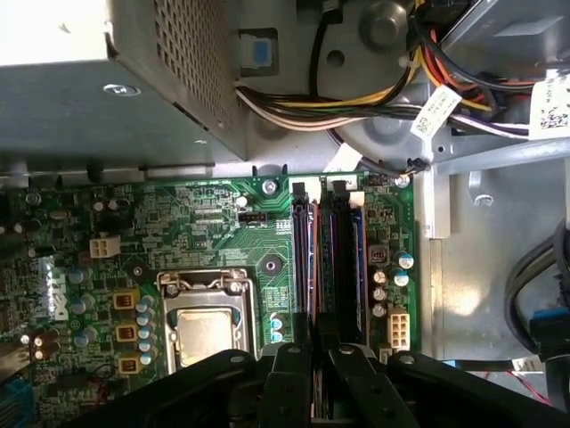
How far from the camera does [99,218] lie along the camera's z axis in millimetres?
196

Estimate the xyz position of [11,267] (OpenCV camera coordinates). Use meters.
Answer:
(-0.157, 0.029, 0.199)

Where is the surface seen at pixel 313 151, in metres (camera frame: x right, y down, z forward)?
(0.016, -0.038, 0.201)

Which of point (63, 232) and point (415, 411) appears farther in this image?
point (63, 232)

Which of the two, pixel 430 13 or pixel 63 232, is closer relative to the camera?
pixel 430 13

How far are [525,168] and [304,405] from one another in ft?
0.659

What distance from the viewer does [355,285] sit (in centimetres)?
18.0

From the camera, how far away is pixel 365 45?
0.199 metres

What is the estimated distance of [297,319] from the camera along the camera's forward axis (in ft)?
0.503

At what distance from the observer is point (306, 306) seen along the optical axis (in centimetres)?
19.0

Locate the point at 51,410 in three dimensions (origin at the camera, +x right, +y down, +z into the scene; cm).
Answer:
(-13.7, 11.2, 20.3)

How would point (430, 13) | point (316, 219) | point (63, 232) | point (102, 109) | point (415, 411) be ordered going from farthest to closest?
point (63, 232) → point (316, 219) → point (430, 13) → point (415, 411) → point (102, 109)

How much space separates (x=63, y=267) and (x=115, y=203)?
0.049 meters

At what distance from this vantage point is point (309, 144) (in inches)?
7.90

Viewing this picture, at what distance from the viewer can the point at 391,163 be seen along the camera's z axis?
0.201 meters

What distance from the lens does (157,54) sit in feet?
0.223

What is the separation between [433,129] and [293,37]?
3.71 inches

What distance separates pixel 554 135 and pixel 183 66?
0.324ft

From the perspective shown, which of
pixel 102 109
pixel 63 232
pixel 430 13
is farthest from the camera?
pixel 63 232

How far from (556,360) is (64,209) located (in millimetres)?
274

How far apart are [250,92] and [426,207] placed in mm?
116

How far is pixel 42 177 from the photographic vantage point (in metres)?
0.198
